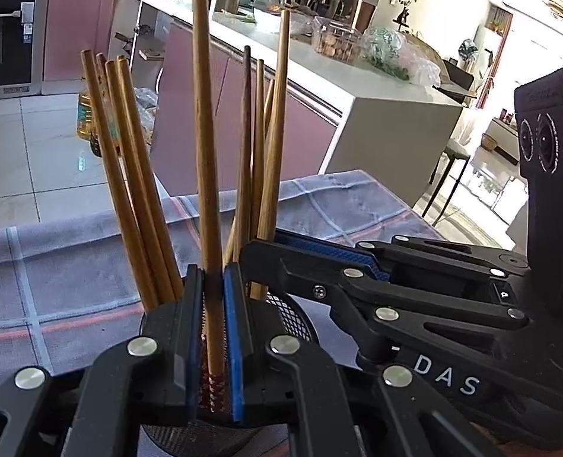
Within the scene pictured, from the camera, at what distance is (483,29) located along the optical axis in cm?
496.6

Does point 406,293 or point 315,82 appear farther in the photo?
point 315,82

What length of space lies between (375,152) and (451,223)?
2.267m

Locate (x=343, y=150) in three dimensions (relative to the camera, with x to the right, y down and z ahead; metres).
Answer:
(0.129, -0.155, 0.732)

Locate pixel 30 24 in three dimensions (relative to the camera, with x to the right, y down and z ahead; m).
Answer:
(-1.392, -1.148, 1.467)

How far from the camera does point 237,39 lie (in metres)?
0.829

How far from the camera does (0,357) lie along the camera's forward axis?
194 millimetres

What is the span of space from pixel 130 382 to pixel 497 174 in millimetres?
4576

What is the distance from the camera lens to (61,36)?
165.0cm

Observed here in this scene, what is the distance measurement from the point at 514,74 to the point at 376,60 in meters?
5.479

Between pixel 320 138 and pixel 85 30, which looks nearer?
pixel 320 138

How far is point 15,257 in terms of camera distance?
254mm

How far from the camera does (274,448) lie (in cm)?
22.8

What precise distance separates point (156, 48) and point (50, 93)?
3.481 feet

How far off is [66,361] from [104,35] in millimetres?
2120

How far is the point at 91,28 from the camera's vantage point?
1.736 m

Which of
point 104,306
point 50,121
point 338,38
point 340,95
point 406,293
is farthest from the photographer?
point 50,121

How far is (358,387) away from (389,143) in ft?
2.752

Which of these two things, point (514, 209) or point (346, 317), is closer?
point (346, 317)

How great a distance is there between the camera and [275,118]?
189mm

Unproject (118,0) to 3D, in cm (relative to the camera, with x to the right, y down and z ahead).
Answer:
(-81.6, -119.0, 149.8)

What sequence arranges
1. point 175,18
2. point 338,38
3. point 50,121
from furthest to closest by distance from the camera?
point 50,121, point 175,18, point 338,38

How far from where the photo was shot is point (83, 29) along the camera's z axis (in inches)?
67.25
